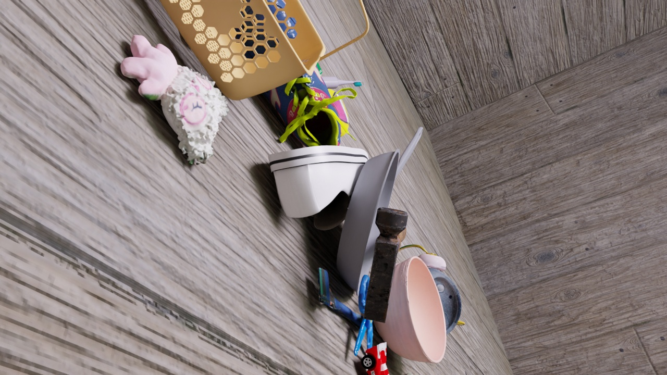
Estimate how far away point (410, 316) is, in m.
0.67
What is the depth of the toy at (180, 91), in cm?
41.1
